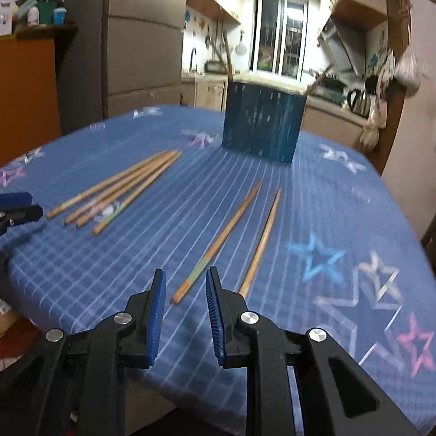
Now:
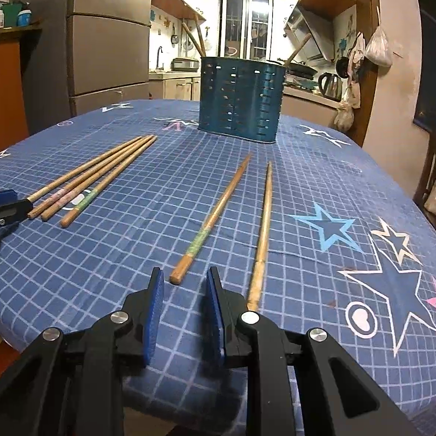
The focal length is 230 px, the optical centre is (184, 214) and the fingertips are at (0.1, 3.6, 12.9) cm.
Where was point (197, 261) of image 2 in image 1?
[196, 284]
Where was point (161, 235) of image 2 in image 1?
[172, 252]
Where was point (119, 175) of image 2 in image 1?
[144, 191]
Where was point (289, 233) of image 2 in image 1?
[279, 261]
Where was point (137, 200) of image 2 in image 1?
[157, 217]
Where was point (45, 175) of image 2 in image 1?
[77, 182]
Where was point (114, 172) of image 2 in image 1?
[141, 188]
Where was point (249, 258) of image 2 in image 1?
[239, 280]
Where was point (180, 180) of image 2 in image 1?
[196, 202]
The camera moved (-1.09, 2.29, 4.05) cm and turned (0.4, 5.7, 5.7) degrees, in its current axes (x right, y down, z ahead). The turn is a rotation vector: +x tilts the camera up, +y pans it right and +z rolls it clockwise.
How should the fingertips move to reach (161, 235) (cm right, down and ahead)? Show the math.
In image 1: (172, 252)
Lens distortion: small
Without the rotation = (172, 252) rotated by (-0.4, -5.7, -5.7) degrees = (153, 256)
Shift in y = 256 - 235 = 21 px
Pixels from centre = 256 - 214 = 42 px
Depth = (focal length * move down - pixels from centre * move ahead) / shift = (230 * 2.29 - 42 * 4.05) / 21 = (526.7 - 170.1) / 21 = 356.6 / 21 = 17.0 cm
Right of the camera = (x - centre x) * depth / focal length = (161 - 184) * 17.0 / 230 = -1.7 cm
Down from the camera = (y - centre y) * depth / focal length = (235 - 214) * 17.0 / 230 = 1.6 cm
Offset = (right, down, depth) - fingertips = (-1.7, 1.6, 17.0) - (0.1, 3.6, 12.9) = (-1.8, -2.0, 4.1) cm
Between the fingers? no
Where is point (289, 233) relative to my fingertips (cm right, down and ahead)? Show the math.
In image 1: (279, 261)
Lens distortion: small
Without the rotation = (279, 261) rotated by (-0.4, -5.7, -5.7) degrees = (257, 253)
Shift in x = 257 - 289 = -32 px
Pixels from centre = 257 - 184 = 73 px
Depth = (focal length * move right - pixels from centre * move ahead) / shift = (230 * (-1.09) - 73 * 4.05) / (-32) = (-250.7 - 295.65) / (-32) = -546.35 / (-32) = 17.1 cm
Right of the camera: about 8.5 cm
Down from the camera: about 1.5 cm
Offset = (right, down, depth) - fingertips = (8.5, 1.5, 17.1) - (0.1, 3.6, 12.9) = (8.4, -2.1, 4.2) cm
Between the fingers? no
